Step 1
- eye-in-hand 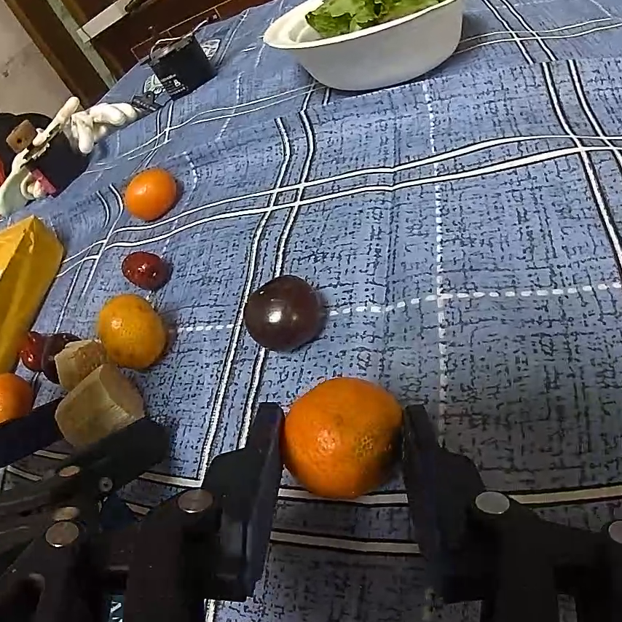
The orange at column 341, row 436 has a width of 28 mm.
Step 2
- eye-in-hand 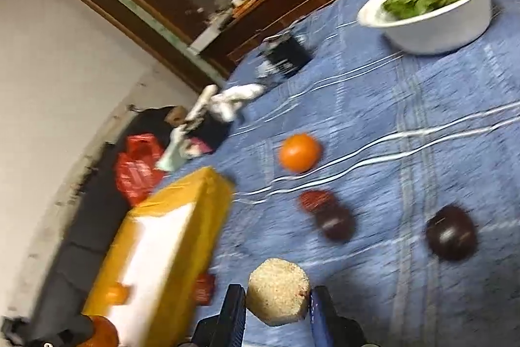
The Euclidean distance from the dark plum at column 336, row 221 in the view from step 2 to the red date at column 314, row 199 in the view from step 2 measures 34 mm.
